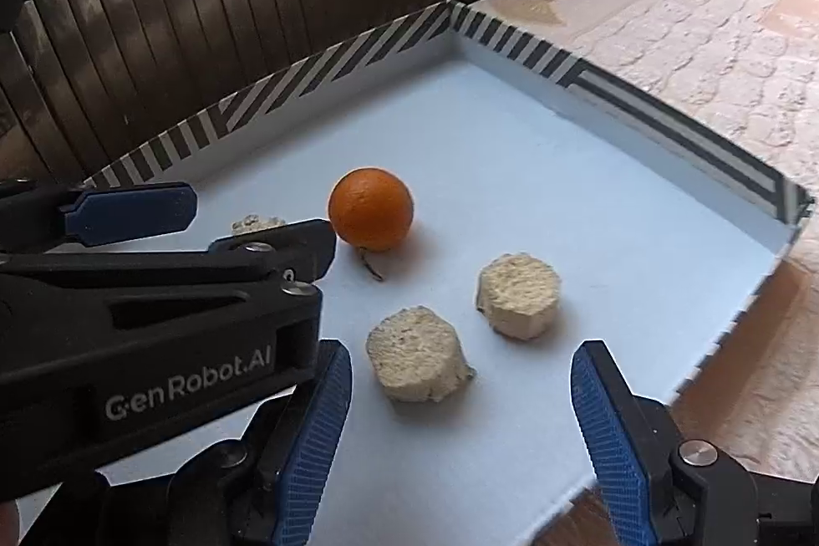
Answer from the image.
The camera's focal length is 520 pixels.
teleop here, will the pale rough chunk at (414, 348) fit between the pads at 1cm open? No.
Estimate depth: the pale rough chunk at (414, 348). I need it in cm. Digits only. 15.6
